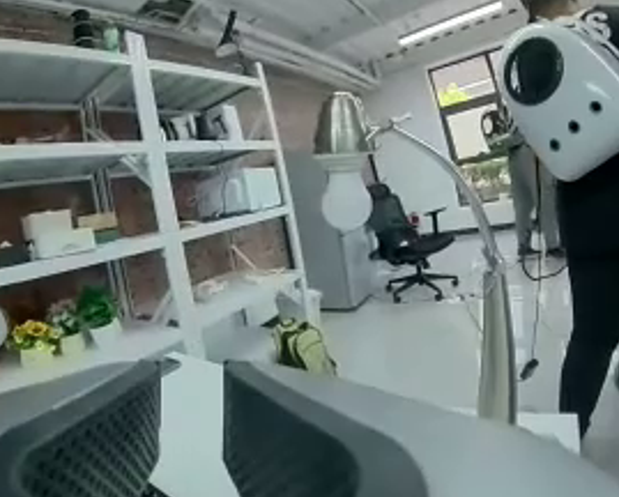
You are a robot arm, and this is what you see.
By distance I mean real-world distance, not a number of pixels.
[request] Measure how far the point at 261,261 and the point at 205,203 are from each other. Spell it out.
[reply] One hundred nine centimetres
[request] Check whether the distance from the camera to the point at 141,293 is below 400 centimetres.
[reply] Yes
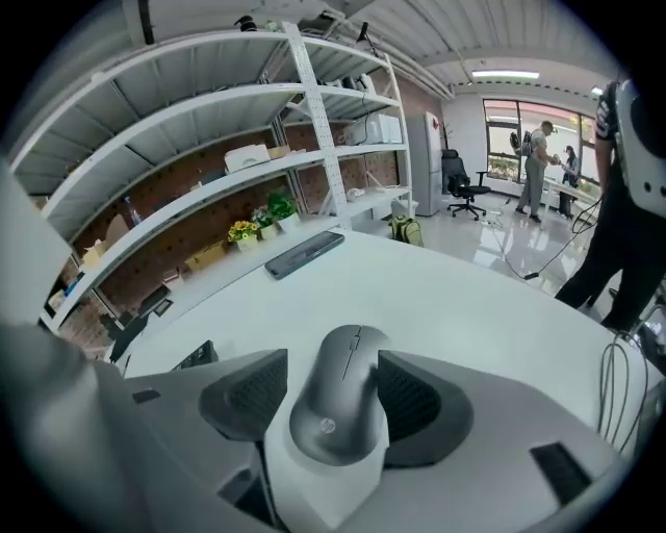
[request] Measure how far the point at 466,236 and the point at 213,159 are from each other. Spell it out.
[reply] Two hundred seventy-eight centimetres
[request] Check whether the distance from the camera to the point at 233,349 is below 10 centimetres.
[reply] No
